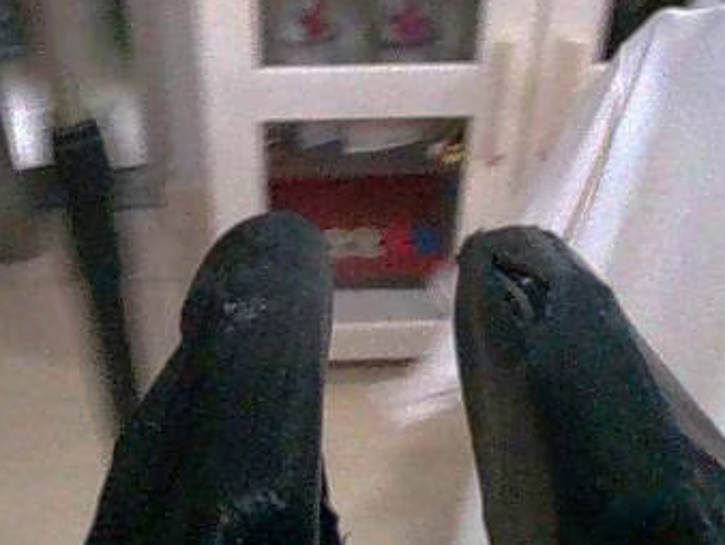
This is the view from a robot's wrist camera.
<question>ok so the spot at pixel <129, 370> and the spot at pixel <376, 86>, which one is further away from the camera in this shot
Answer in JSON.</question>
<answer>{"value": "spot at pixel <376, 86>"}</answer>
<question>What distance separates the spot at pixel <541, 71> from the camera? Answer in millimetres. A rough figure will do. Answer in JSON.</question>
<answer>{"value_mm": 889}</answer>
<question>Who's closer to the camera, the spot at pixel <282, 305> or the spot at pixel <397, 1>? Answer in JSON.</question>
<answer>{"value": "spot at pixel <282, 305>"}</answer>
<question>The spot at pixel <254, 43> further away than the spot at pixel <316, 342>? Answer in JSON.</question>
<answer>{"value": true}</answer>
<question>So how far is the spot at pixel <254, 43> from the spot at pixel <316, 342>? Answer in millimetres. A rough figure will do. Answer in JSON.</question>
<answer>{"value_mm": 814}</answer>
